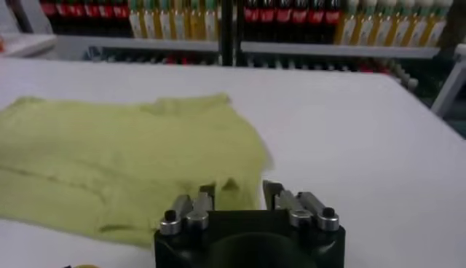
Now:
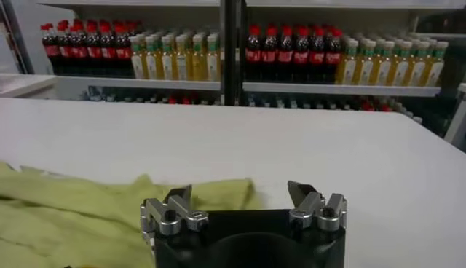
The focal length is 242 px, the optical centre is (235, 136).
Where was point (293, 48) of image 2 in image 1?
[291, 6]
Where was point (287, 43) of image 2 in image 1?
[286, 1]
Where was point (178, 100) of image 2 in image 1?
[177, 60]
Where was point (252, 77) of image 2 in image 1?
[250, 37]
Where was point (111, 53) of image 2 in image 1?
[108, 12]
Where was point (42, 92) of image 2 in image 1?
[44, 53]
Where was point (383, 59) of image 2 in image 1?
[384, 18]
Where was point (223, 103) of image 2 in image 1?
[221, 64]
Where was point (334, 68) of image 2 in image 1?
[333, 28]
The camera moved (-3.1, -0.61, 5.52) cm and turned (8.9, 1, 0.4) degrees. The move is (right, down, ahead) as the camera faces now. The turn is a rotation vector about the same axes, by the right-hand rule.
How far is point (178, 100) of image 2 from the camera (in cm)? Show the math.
In image 1: (177, 60)
Lens distortion: small
Corrected for the turn = (177, 60) rotated by (-8.9, -1, -0.4) degrees = (174, 100)
Parallax in x = 174 - 178 = -4 px, too small to triangulate
Depth ≈ 128.8 cm
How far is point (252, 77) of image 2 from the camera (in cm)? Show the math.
In image 1: (250, 37)
Lens distortion: small
Corrected for the turn = (250, 37) rotated by (-8.9, -1, -0.4) degrees = (245, 79)
Parallax in x = 245 - 252 = -7 px, too small to triangulate
Depth ≈ 112.4 cm
